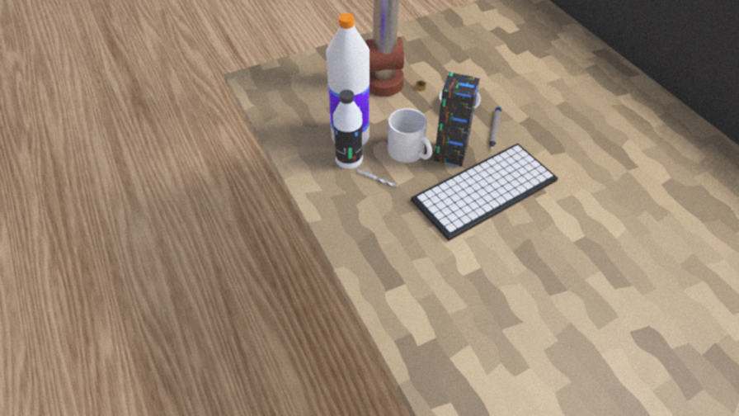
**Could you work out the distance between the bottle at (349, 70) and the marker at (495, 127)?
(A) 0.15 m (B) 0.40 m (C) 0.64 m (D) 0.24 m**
(B) 0.40 m

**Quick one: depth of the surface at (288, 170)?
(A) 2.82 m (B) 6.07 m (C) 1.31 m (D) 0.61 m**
(C) 1.31 m

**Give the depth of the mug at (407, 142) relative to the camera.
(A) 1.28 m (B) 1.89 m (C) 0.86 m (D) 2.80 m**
(A) 1.28 m

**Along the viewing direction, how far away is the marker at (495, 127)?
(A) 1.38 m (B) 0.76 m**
(A) 1.38 m

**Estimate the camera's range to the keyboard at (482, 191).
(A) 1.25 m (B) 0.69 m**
(A) 1.25 m

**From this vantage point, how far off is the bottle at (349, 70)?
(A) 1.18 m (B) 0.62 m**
(A) 1.18 m

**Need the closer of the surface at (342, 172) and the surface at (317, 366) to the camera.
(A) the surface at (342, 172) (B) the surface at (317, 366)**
(A) the surface at (342, 172)

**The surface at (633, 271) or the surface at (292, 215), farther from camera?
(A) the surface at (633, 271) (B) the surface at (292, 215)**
(B) the surface at (292, 215)

